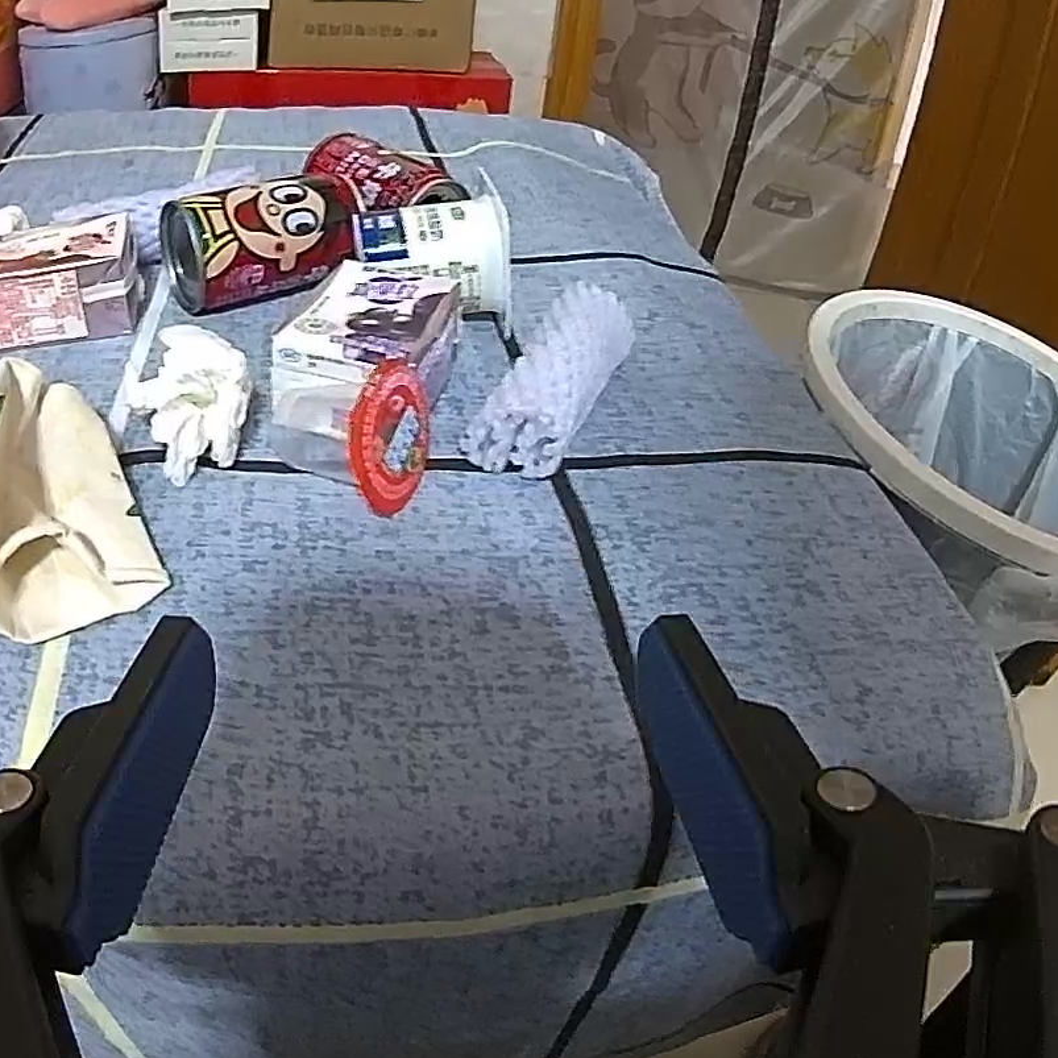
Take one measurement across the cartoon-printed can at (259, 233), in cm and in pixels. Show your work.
Physical size ≈ 5.0 cm
Endpoints: (249, 184), (272, 295)
Size in the image = √((272 - 249)² + (295 - 184)²) = 113 px
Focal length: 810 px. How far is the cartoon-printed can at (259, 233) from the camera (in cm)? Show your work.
Distance = focal length × physical size / size in the image = 810 × 5.0 / 113 = 35.8 cm
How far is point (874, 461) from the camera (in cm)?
31.6
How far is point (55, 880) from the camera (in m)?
0.063
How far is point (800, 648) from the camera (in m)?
0.220
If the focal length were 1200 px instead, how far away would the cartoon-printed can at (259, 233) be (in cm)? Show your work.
Distance = focal length × physical size / size in the image = 1200 × 5.0 / 113 = 53.1 cm
